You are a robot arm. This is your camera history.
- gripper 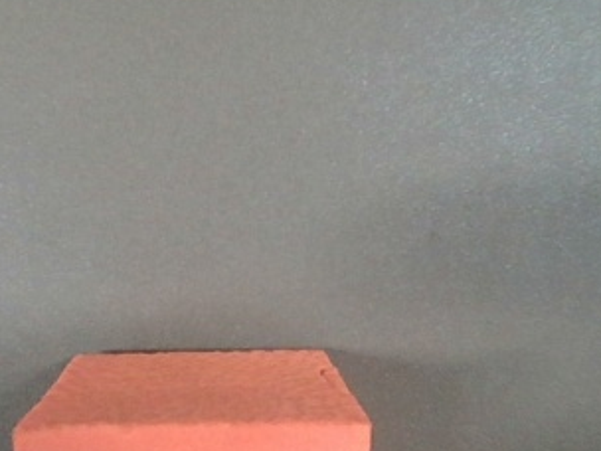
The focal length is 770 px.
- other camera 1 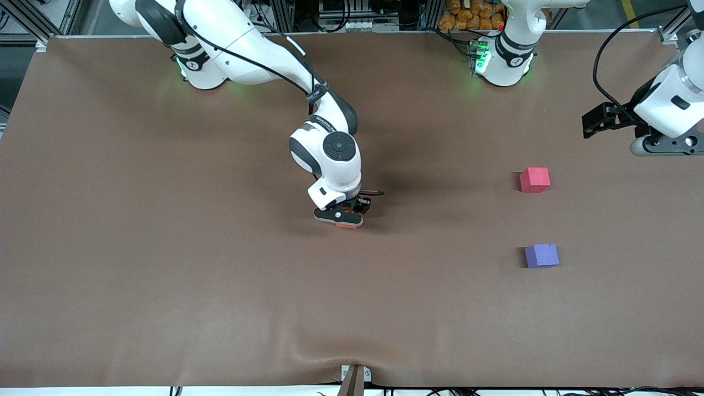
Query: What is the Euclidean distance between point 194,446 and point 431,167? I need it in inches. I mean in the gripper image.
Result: 3.5 inches
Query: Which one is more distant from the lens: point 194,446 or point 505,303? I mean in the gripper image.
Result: point 505,303
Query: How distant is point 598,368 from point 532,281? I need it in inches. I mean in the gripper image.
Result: 1.0 inches
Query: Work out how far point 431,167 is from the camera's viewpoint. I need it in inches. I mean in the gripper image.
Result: 7.1 inches
